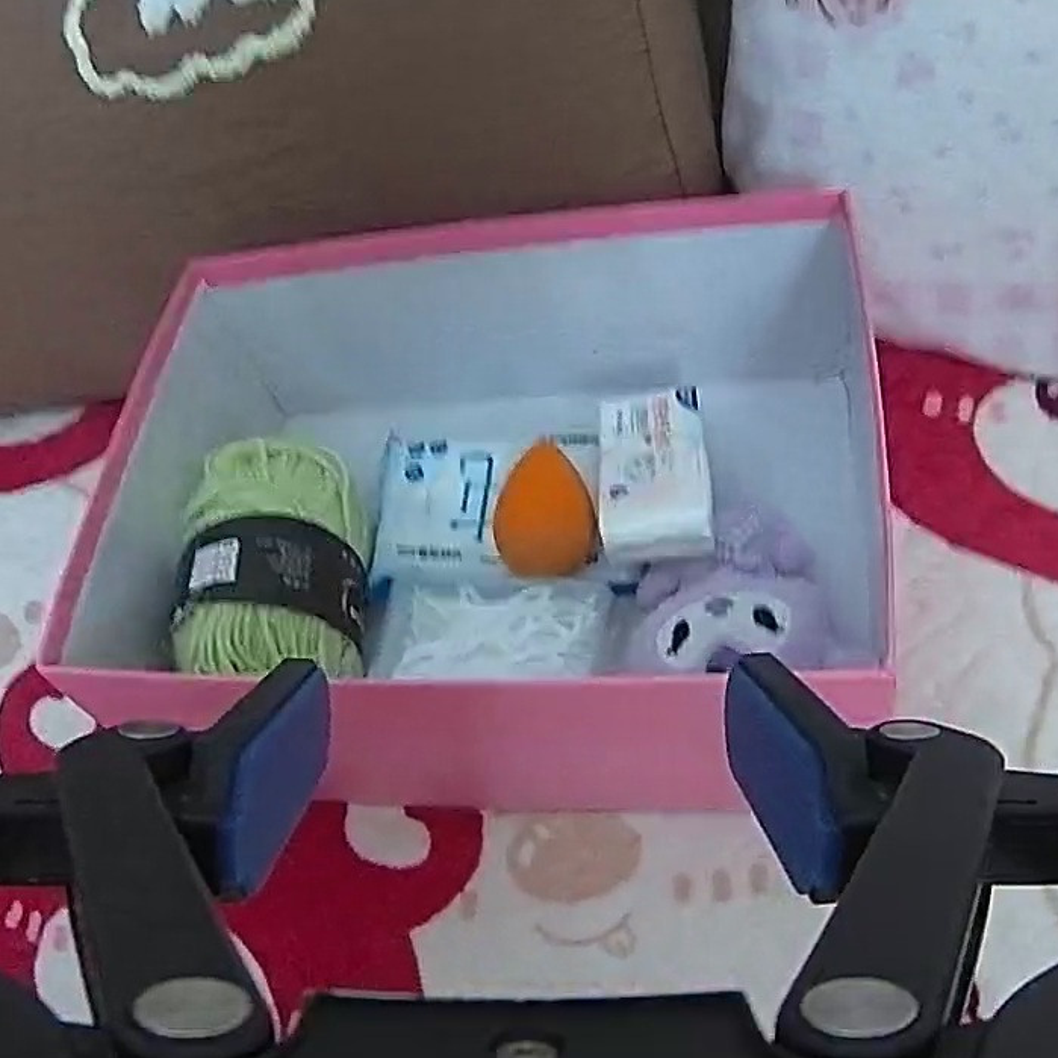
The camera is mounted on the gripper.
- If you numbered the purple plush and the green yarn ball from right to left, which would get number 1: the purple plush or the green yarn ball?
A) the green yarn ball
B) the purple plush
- B) the purple plush
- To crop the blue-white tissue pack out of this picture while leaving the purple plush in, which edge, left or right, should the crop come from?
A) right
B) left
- B) left
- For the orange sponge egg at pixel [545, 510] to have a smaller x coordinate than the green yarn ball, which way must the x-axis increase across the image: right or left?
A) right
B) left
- B) left
